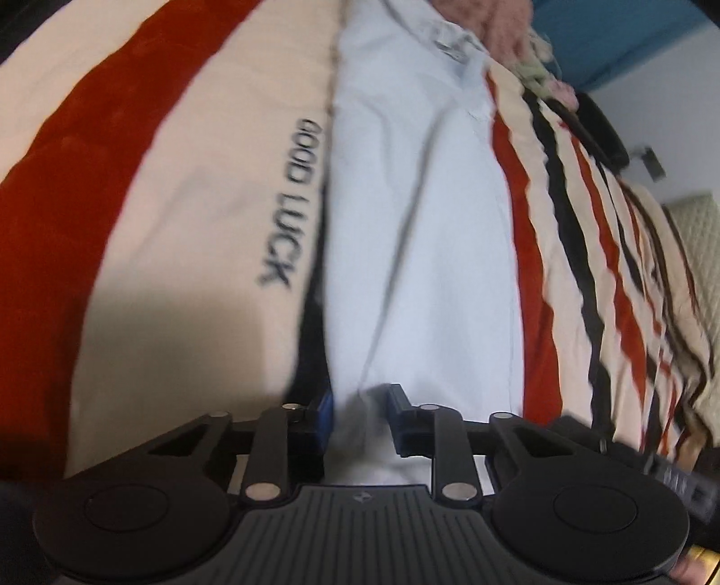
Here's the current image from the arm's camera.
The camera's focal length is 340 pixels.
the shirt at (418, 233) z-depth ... 20.5cm
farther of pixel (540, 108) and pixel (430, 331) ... pixel (540, 108)
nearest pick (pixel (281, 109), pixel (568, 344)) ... pixel (281, 109)
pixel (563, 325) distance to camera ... 36.4cm
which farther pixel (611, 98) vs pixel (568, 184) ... pixel (611, 98)
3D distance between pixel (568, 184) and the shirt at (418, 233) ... 55.7cm
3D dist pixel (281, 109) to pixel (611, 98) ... 223.8cm
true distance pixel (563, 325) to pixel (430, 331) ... 27.1cm
